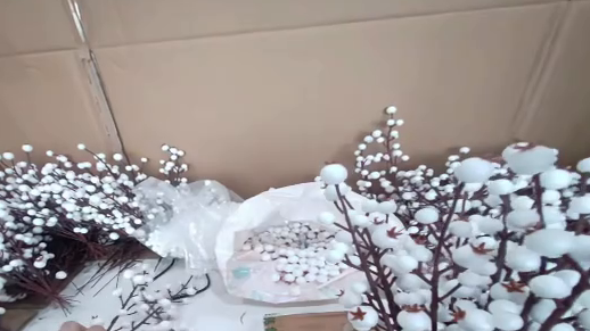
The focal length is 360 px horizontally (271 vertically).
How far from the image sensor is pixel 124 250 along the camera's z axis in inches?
23.61

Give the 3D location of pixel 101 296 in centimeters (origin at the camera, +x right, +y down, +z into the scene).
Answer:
(-28.9, 25.3, 45.2)

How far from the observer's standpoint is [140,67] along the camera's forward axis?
25.35 inches

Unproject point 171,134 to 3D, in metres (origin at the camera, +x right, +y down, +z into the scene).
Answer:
(-0.236, -0.077, 0.688)

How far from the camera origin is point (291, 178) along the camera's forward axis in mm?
724

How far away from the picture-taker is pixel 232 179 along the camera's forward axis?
0.718 metres

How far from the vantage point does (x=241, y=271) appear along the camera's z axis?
0.492 meters

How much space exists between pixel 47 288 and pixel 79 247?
0.462ft

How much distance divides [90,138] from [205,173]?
0.231 m

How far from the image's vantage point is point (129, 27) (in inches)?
23.88

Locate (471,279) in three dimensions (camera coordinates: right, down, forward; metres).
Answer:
(0.092, 0.080, 0.189)

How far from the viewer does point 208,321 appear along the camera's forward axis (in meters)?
0.404

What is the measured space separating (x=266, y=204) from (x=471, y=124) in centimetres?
41.9

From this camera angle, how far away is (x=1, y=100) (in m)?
0.636

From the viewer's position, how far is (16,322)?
1.244ft
